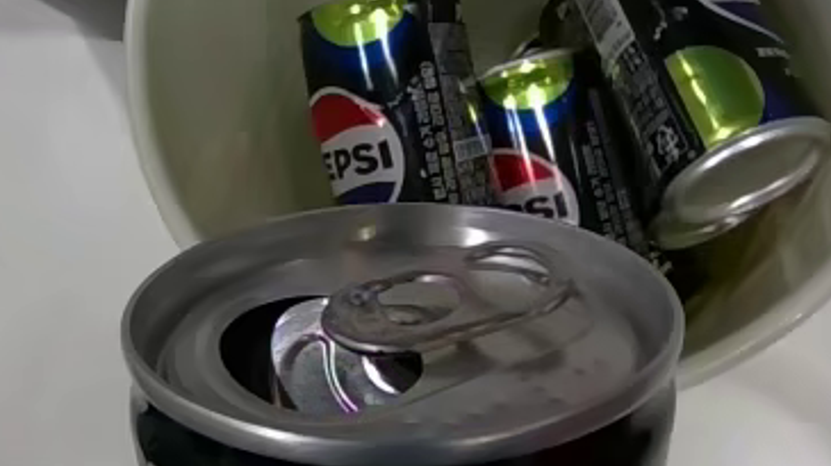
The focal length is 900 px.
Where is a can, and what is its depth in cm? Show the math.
Position in the image: (718, 112)
Edge pixels: (613, 82), (761, 5)
Apparent size = √((761 − 613)² + (82 − 5)²) = 167 px
True size ≈ 4.9 cm
Depth = focal length × true size ÷ apparent size = 900 × 4.9 ÷ 167 = 26.4 cm
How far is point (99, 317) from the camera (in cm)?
48.9
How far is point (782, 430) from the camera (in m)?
0.405
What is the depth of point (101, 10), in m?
0.480
